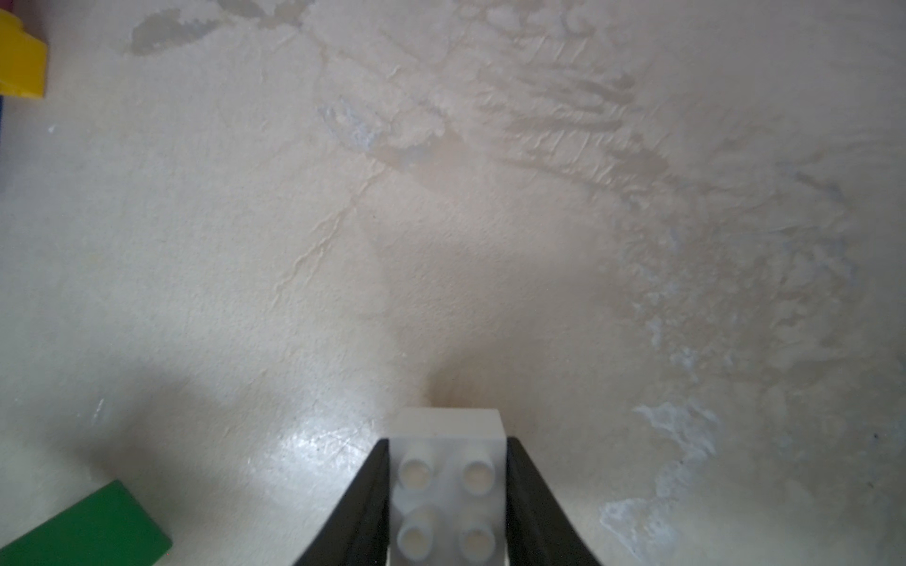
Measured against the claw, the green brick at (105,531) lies left.
